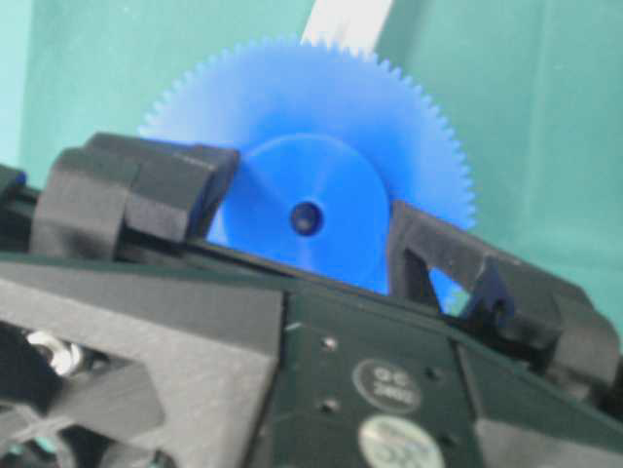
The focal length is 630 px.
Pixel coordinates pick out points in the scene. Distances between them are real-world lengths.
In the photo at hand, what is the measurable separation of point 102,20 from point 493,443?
10.73 inches

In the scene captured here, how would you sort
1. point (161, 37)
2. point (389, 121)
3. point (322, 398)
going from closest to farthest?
point (322, 398) → point (389, 121) → point (161, 37)

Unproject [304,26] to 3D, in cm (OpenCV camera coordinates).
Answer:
(-0.2, -10.3, 30.1)

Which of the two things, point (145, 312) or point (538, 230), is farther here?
point (538, 230)

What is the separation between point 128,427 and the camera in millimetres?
95

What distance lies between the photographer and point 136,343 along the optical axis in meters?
0.092

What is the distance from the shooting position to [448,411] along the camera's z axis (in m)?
0.087

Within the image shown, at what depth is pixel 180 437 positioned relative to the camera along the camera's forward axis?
9.3 cm

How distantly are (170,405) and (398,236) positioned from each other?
3.79 inches

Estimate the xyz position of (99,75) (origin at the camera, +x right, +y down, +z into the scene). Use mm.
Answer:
(-98, -78, 297)

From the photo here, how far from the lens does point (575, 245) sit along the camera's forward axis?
320 millimetres

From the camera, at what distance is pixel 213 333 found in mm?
92

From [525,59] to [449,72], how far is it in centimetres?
3.8

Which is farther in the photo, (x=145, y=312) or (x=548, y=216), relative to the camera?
(x=548, y=216)

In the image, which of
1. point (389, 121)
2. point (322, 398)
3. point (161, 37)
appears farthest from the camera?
point (161, 37)

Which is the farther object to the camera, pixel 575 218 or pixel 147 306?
pixel 575 218

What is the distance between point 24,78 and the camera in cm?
29.6

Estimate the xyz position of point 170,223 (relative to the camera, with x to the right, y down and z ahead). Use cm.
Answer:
(-2.6, -0.4, 12.2)

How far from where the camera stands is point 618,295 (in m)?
0.324

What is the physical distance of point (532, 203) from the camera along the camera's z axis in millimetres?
316

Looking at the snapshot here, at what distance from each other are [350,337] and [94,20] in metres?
0.255

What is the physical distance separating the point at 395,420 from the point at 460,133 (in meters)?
0.248

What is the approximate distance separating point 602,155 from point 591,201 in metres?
0.023
